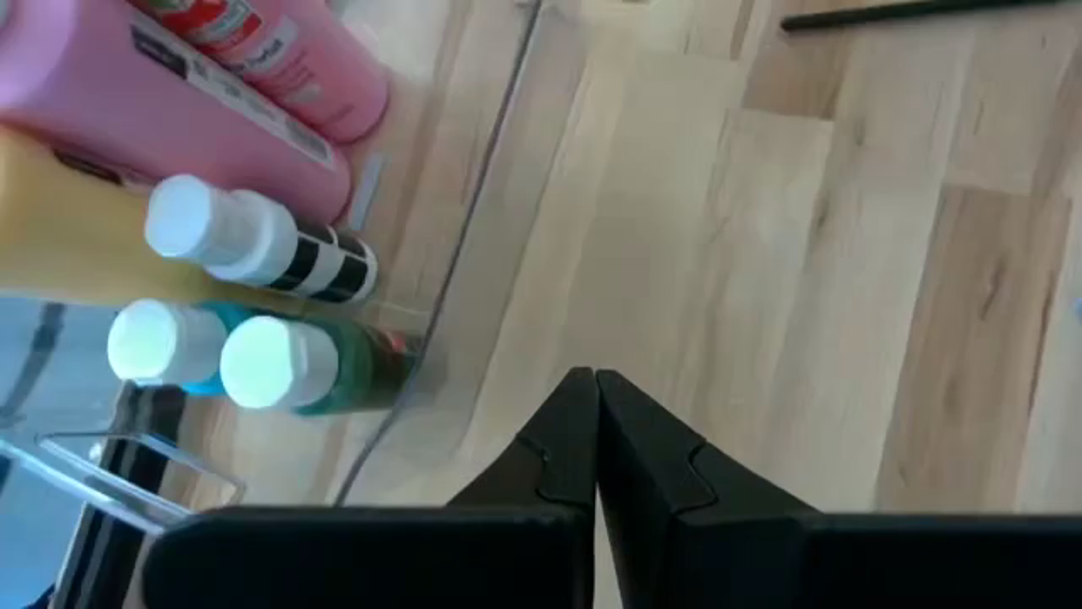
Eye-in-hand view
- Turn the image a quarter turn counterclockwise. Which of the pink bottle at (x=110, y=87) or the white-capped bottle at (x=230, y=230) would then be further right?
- The white-capped bottle
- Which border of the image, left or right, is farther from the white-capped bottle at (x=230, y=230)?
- Right
